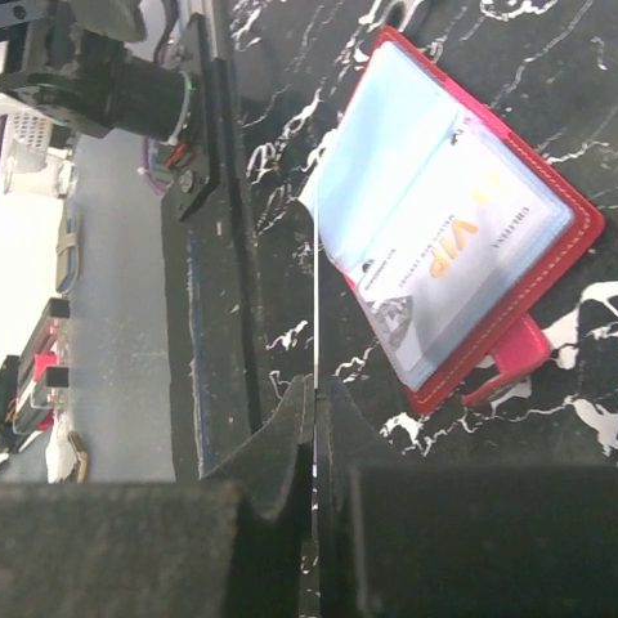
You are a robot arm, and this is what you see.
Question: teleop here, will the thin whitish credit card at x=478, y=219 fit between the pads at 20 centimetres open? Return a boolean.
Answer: true

